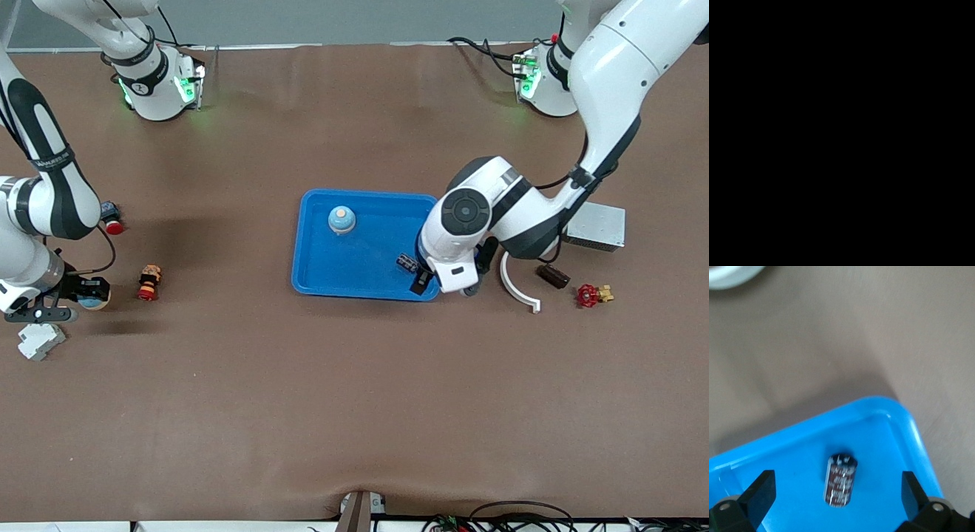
From the lens, the capacitor located at <841, 480> is about 0.204 m away.
Between the point at <956, 442> and the point at <753, 483>, the one closer to the camera is the point at <753, 483>.
The point at <749, 382> appears at a camera distance of 0.231 m.
